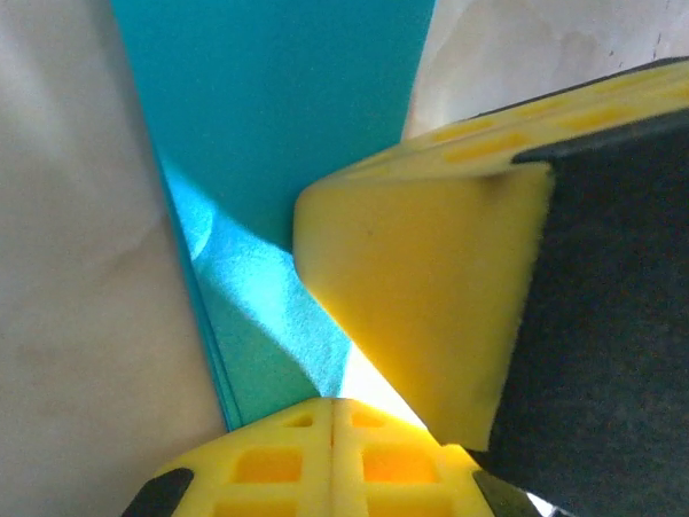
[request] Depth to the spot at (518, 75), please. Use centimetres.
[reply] 10.1 centimetres.
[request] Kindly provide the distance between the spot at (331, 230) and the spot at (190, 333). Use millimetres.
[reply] 27 millimetres.
